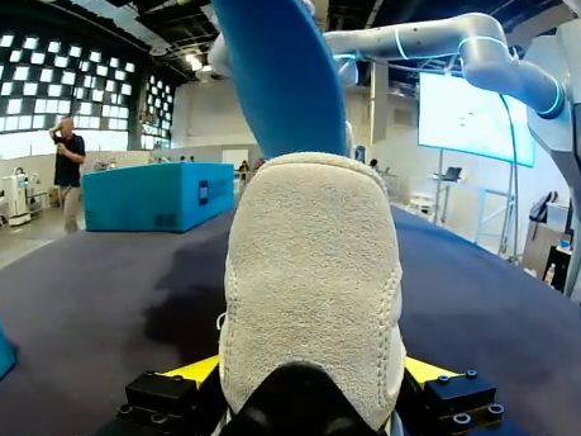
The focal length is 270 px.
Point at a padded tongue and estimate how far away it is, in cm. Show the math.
Location: (313, 271)
Edge pixels: (226, 281), (399, 295)
Size in pixels = √((399 - 226)² + (295 - 281)²) = 174 px
Actual size ≈ 5.7 cm
Distance = focal length · actual size / size in pixels = 270 · 5.7 / 174 = 8.8 cm
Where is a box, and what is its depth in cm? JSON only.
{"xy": [170, 198], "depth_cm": 46.0}
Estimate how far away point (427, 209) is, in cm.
387.9
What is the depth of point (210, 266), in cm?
33.2
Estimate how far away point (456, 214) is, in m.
3.865
